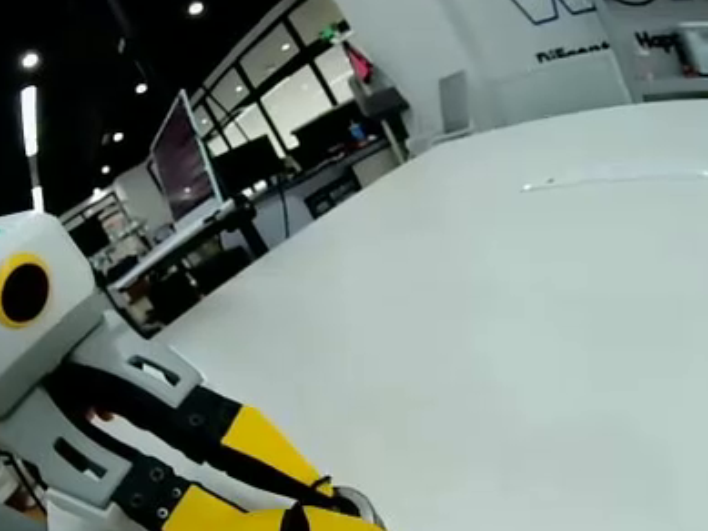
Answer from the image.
[INFO] point (53,453) depth from viewpoint: 3.8 in.
[INFO] distance from camera to point (284,310): 15.7 in.
[INFO] distance camera to point (363,260): 17.2 in.
[INFO] farther object (point (264,20) | point (181,480)): Point (264,20).
[INFO] camera depth of point (71,208): 164.4 in.
